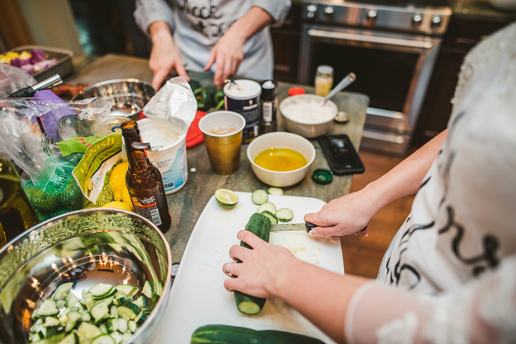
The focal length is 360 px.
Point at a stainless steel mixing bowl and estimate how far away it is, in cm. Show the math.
Pixel: (120, 94)
Endpoints: (77, 93), (151, 96)
Span in the image = √((151 − 77)² + (96 − 93)²) = 74 px
Actual span ≈ 20.0 cm
Distance = focal length × actual span ÷ span in the image = 360 × 20.0 ÷ 74 = 97.3 cm
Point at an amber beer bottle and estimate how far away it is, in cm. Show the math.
Pixel: (144, 179)
Endpoints: (126, 121), (162, 231)
Span in the image = √((162 − 126)² + (231 − 121)²) = 116 px
Actual span ≈ 19.3 cm
Distance = focal length × actual span ÷ span in the image = 360 × 19.3 ÷ 116 = 59.9 cm
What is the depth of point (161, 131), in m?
0.753
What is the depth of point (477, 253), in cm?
36.6
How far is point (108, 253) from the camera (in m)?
0.616
